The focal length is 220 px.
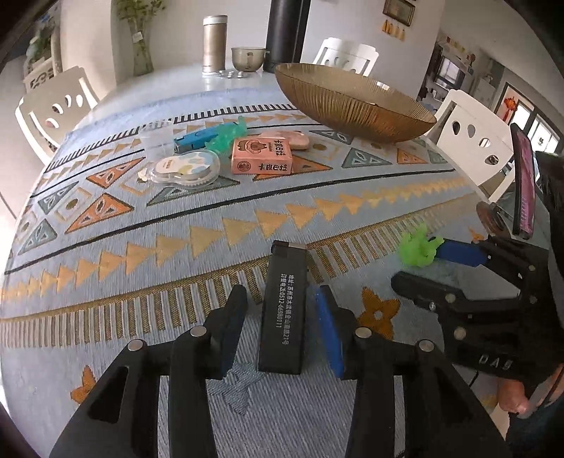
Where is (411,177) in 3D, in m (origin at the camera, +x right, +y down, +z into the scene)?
(0.172, -0.075, 0.236)

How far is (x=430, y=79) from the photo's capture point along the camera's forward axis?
231.6 centimetres

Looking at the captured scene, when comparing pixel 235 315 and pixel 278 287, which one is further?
pixel 278 287

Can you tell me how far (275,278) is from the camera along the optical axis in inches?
4.84

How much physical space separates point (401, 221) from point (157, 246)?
0.689ft

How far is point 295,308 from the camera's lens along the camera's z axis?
0.370 feet

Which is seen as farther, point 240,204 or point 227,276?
point 240,204

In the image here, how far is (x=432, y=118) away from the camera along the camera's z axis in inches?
9.32

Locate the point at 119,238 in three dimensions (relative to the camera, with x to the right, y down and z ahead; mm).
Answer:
(-127, 3, 138)

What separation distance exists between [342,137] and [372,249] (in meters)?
0.184

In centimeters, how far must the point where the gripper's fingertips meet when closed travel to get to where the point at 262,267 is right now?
2.0

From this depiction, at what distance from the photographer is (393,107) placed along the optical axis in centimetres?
31.6

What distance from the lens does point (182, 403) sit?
4.3 centimetres

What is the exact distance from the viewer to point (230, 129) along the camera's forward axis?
8.27 inches

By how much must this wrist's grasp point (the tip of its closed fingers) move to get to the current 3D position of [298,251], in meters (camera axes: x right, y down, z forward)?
(0.012, -0.024, 0.006)

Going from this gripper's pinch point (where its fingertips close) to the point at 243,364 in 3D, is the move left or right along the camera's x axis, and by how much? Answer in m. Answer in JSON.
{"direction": "left", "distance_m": 0.020}

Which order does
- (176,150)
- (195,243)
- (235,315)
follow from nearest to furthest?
(235,315) < (195,243) < (176,150)

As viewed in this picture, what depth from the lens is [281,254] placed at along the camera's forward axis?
0.134m

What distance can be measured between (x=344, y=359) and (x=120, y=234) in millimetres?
174

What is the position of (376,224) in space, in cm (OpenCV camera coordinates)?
(8.5, -1.0, 17.5)

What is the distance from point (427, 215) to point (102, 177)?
1.193 ft

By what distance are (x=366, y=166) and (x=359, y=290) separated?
0.160 metres

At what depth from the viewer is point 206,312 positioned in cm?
11.7

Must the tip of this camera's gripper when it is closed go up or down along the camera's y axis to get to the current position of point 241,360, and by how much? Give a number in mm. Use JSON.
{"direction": "down", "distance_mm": 34}

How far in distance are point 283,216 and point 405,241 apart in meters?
0.101

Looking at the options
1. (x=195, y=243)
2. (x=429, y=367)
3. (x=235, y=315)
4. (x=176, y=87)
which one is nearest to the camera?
(x=429, y=367)
